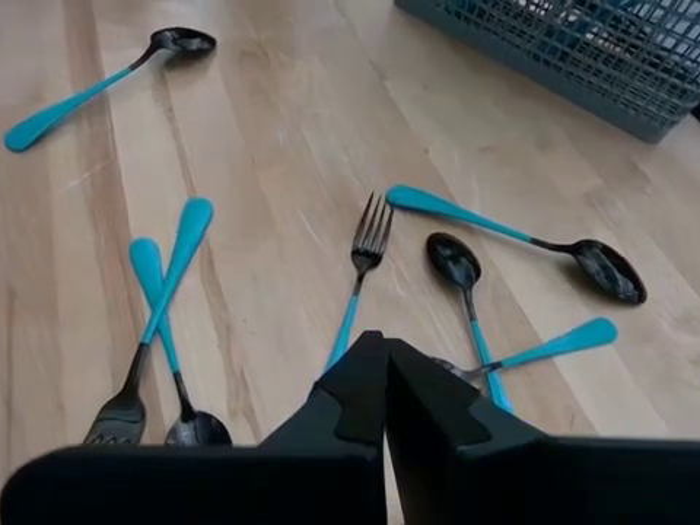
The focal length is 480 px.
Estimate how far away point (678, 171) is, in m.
0.420
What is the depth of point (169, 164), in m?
0.347
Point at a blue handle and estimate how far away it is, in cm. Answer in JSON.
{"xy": [145, 250], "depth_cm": 30.3}
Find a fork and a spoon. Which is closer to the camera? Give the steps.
Fork: pixel (372, 232), depth: about 33.6 cm
Spoon: pixel (187, 43), depth: about 41.1 cm
Compare the depths: 33.6 < 41.1
Closer: fork
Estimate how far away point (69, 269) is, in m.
0.290
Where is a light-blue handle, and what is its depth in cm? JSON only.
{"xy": [22, 136], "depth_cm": 33.8}
